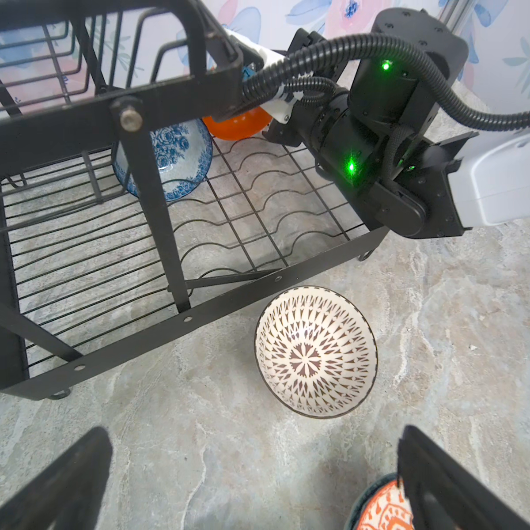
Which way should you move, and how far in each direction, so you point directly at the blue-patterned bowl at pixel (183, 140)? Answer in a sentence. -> You'd go 9 cm to the left and 6 cm up.
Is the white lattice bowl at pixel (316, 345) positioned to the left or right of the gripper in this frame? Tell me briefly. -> Right, that's it.
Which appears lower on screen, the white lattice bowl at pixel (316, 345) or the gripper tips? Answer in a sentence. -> In the photo, the gripper tips appear lower than the white lattice bowl at pixel (316, 345).
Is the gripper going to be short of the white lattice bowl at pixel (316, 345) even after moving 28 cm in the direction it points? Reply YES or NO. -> NO
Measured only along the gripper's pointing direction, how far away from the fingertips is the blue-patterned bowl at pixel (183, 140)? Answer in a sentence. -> That'd be 35 cm.
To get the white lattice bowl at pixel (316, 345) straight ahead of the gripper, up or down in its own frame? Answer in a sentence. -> To aim directly at the white lattice bowl at pixel (316, 345), the end effector must shift, in its own frame, down.
